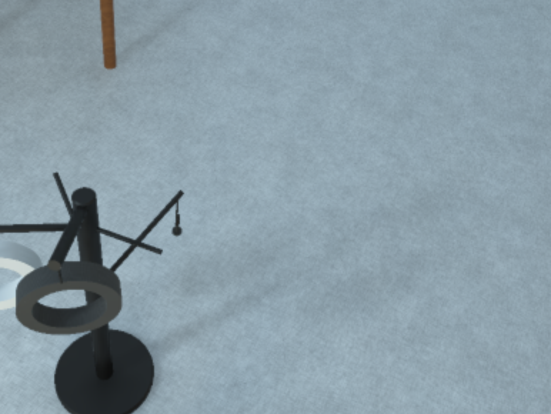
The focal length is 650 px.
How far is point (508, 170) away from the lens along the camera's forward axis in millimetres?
1424

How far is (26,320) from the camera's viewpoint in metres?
0.667

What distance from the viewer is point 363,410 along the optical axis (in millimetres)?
1028

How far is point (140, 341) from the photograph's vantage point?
1028mm

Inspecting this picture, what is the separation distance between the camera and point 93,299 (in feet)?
2.615

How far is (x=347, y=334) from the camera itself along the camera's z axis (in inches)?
43.61

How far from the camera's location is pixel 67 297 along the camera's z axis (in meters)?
1.071

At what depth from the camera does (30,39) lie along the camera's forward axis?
1.468m
